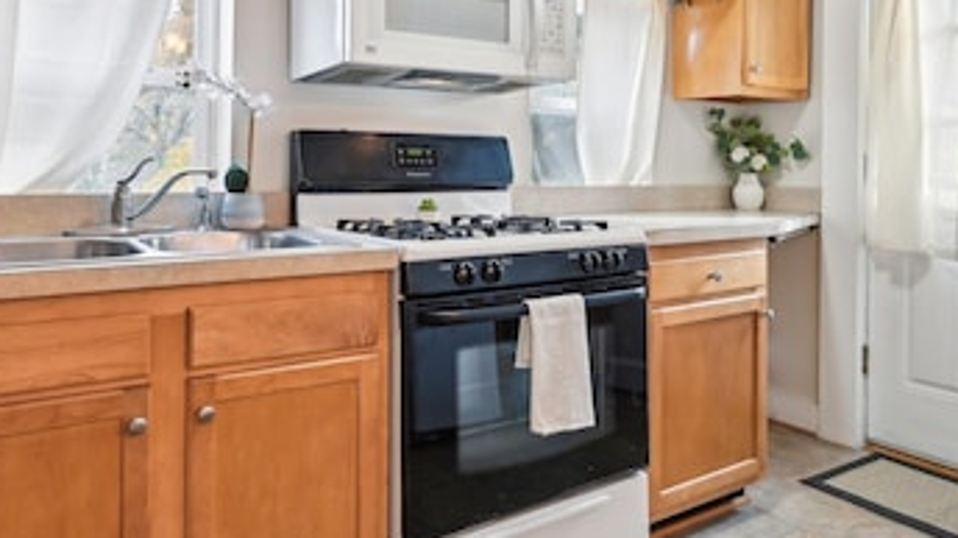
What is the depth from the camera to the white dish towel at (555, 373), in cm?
180.6
